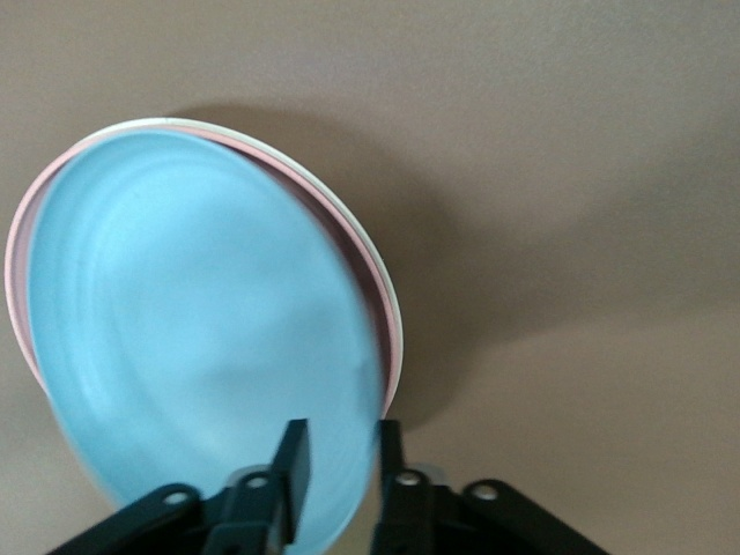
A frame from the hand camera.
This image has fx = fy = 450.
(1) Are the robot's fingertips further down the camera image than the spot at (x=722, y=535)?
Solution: no
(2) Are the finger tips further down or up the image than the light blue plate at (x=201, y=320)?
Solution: down
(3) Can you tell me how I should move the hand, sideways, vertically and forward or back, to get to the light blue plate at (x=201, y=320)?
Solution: 7.3 centimeters to the left, 3.2 centimeters up and 6.2 centimeters forward
